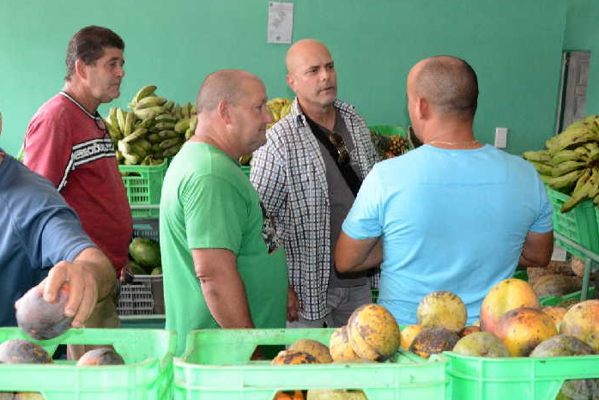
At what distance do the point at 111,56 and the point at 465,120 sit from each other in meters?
1.85

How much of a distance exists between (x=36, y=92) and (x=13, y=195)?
14.0 ft

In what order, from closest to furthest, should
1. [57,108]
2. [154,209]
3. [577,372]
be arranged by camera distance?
[577,372]
[57,108]
[154,209]

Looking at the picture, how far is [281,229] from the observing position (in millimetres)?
3189

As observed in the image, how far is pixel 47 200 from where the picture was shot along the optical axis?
2019mm

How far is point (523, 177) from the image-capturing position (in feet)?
7.38

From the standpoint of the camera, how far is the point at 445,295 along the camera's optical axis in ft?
5.20

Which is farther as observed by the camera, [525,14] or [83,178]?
[525,14]

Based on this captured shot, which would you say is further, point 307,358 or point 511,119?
point 511,119

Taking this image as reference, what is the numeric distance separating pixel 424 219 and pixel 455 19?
4.64 m

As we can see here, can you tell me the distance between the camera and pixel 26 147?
3175 millimetres

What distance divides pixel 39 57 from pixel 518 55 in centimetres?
420

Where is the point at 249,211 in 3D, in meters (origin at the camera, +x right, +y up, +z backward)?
(-0.17, -0.04, -2.48)

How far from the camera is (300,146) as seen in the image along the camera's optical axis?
3154 mm

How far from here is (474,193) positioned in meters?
2.19

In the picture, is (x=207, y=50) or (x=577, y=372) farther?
(x=207, y=50)

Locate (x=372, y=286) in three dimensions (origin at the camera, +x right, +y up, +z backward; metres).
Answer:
(0.37, -0.43, -3.55)

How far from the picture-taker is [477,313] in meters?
2.29

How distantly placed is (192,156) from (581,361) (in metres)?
1.53

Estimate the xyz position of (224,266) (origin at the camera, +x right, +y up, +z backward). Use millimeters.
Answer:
(-243, -216, -2328)

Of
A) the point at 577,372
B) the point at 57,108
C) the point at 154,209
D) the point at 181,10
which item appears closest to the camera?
the point at 577,372

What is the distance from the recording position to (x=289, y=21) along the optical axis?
20.3ft

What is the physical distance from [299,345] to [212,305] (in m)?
0.94
